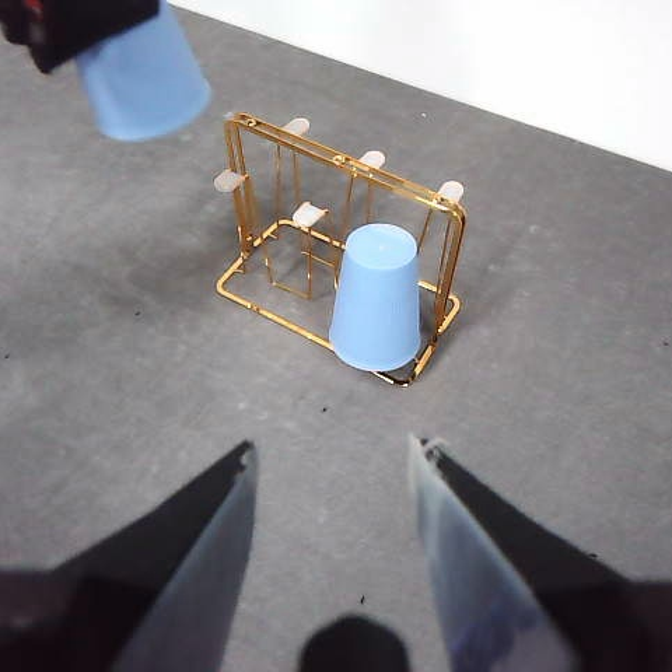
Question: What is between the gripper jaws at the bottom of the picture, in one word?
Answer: Nothing

Question: Determine the left-right offset of the cup rack at pixel (308, 224) from the fingertips. [meters] Format: JSON Count left as positive.
Answer: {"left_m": 0.030}

Question: How far does the camera sit from the cup rack at pixel (308, 224), in meters? Format: JSON
Answer: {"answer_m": 0.515}

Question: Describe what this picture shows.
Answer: A gold wire rack with pale tips holds an upside-down blue cup on a grey surface, while another blue cup is held by something dark at the upper left and open gripper jaws are in the foreground.

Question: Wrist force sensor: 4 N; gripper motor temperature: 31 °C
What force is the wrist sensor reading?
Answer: The wrist force sensor reads 4 N.

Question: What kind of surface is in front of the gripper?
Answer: It is a flat, grey surface with a few small dark specks.

